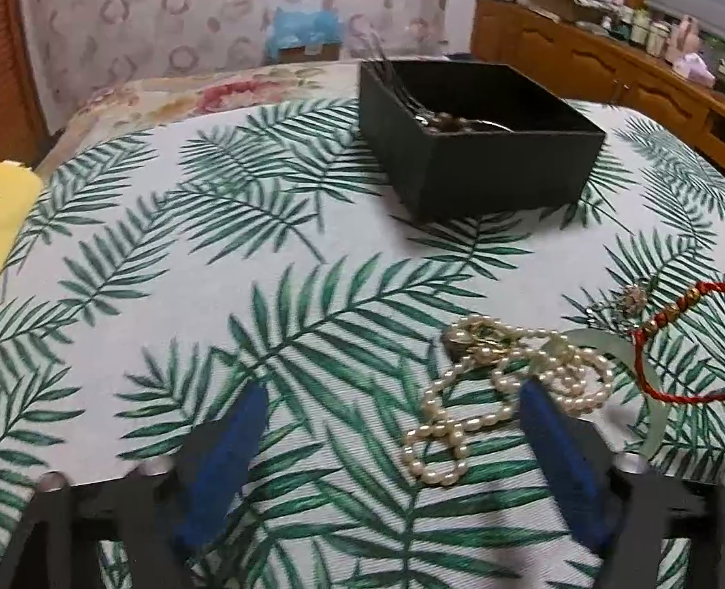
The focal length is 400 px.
What is the distance between the camera and the surface at column 418, row 217? Answer: 21.6 cm
I want the one farther from the camera, the surface at column 560, row 89 or the surface at column 513, row 499. Answer: The surface at column 560, row 89
Depth of the surface at column 287, row 434 from the viewer? Answer: 14.1 cm
Assess if the surface at column 285, row 433 is at a larger distance from the camera than the surface at column 682, row 487. Answer: Yes
At what distance from the camera does the surface at column 500, row 172 appear? Answer: 20.4 cm
In the actual world, the surface at column 513, row 499 is how far from the surface at column 560, row 89? Answer: 184.3 cm
